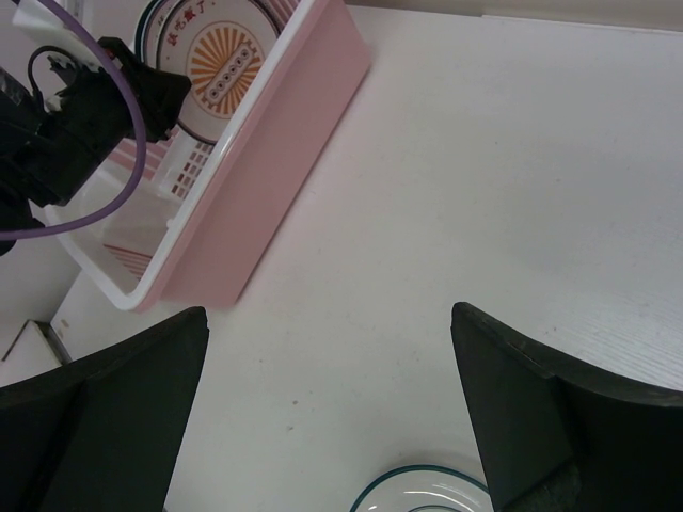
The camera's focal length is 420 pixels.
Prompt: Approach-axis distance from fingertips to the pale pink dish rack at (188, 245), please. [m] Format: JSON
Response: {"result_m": 0.204}

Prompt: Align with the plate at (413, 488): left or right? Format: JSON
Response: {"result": "right"}

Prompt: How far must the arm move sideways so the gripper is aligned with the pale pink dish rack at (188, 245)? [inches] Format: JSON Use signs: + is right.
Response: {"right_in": -5.9}

